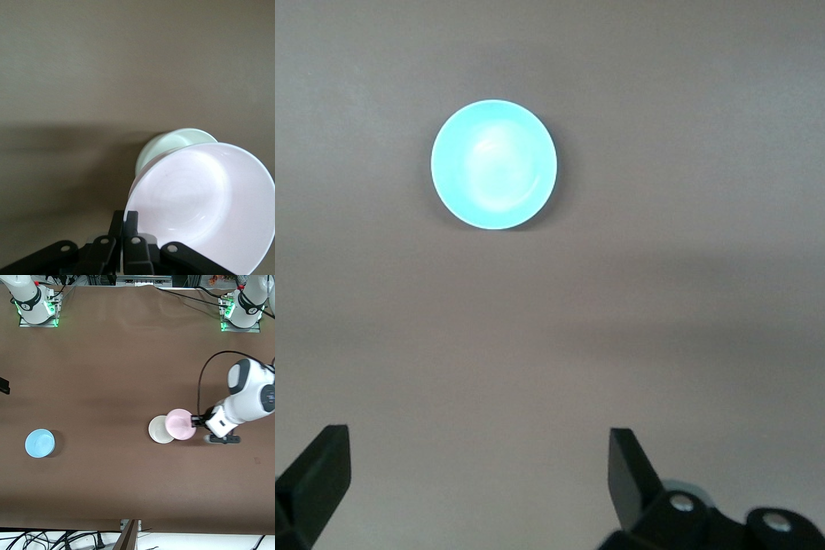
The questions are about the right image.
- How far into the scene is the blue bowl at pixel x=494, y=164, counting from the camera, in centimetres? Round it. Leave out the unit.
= 46
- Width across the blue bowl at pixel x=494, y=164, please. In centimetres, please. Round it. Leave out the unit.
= 12
